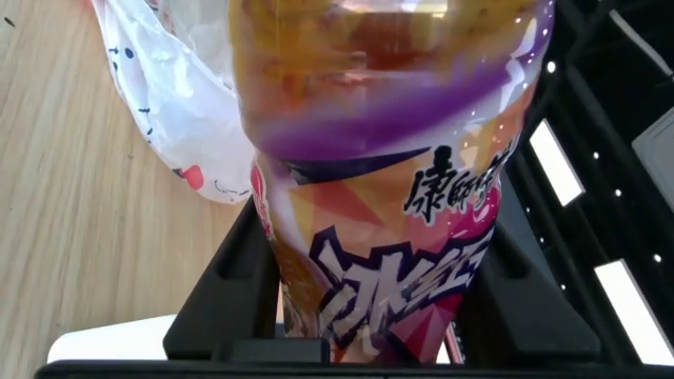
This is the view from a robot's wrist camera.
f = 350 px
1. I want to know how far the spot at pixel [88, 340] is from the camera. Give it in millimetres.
126 mm
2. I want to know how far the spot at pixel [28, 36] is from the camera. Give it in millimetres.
159 mm
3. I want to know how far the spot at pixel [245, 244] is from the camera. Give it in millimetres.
88 mm
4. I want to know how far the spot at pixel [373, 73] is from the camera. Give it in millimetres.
53 mm
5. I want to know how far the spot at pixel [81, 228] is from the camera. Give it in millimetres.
158 mm
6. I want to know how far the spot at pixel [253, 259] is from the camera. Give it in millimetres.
83 mm
